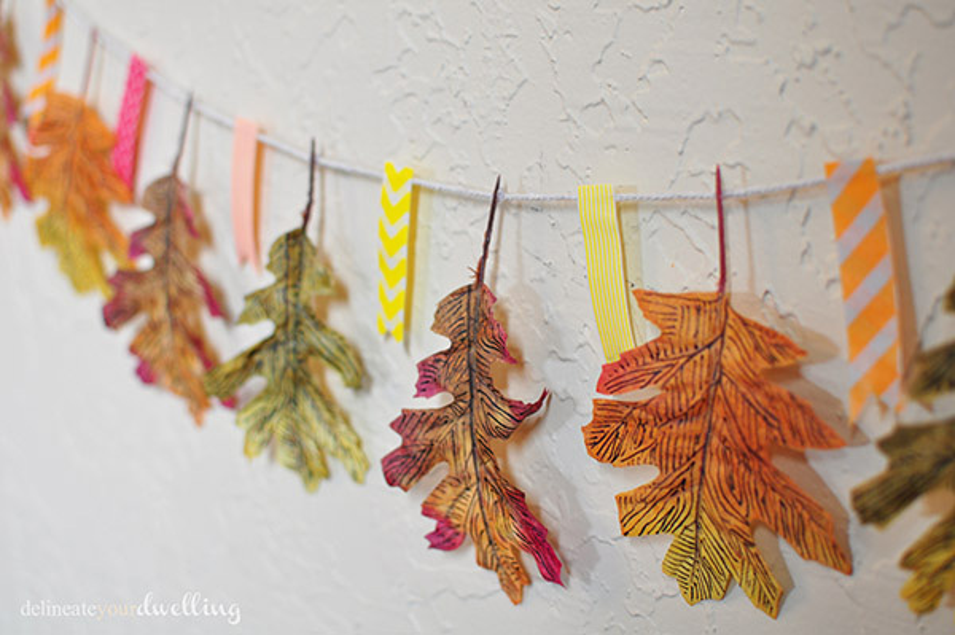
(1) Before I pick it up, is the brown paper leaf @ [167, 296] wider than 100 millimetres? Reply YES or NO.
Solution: NO
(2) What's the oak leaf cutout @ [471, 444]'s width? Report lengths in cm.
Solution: roughly 6.0 centimetres
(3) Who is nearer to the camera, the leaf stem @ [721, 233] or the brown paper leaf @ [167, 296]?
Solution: The leaf stem, it seems.
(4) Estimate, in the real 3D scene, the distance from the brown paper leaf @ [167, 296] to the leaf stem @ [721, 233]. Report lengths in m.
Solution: roughly 0.267 metres
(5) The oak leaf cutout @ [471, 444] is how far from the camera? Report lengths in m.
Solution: Maybe 0.408 metres.
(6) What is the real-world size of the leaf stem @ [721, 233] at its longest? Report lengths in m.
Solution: Probably 0.040 metres.
